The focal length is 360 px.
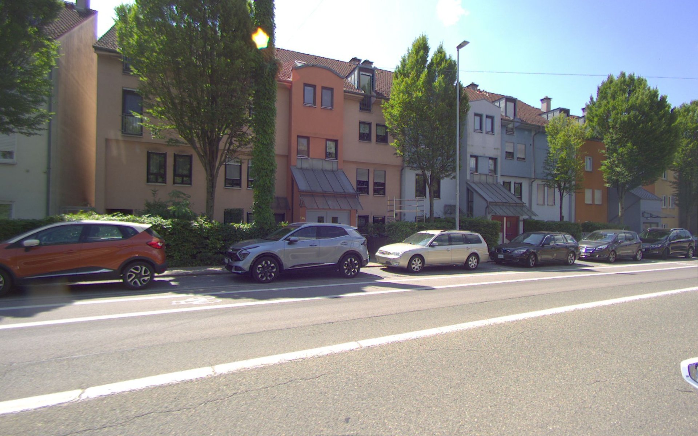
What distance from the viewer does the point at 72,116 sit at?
1776 cm

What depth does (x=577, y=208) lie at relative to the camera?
30477 millimetres

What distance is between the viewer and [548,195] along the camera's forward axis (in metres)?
28.1

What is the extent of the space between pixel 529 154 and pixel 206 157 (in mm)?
23034

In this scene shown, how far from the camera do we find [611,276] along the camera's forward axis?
10.8 meters

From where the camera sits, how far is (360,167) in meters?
21.6

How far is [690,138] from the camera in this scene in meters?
30.3

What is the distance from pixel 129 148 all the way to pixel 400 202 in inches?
586

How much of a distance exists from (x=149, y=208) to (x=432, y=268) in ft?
35.7

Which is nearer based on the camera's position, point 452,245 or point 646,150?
point 452,245

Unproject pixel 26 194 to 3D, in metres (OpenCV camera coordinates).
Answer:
(-13.62, -1.04, 14.99)

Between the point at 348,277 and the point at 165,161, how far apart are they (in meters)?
11.8

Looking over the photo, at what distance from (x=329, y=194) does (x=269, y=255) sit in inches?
314

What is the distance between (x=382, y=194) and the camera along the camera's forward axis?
872 inches

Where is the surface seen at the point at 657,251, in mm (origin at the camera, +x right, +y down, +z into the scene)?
(17558, 1724, 20579)

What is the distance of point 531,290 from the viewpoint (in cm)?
810

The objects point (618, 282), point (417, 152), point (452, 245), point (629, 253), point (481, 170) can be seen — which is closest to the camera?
point (618, 282)

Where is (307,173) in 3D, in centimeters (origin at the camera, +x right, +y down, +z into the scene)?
(-227, -234, 1846)

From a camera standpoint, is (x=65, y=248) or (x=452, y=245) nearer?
(x=65, y=248)

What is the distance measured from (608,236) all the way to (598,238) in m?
0.50

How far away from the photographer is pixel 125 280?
830 centimetres

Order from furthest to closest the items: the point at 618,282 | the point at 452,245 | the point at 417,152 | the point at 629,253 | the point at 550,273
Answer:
the point at 629,253 > the point at 417,152 > the point at 452,245 > the point at 550,273 > the point at 618,282

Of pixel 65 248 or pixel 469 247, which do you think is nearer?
pixel 65 248
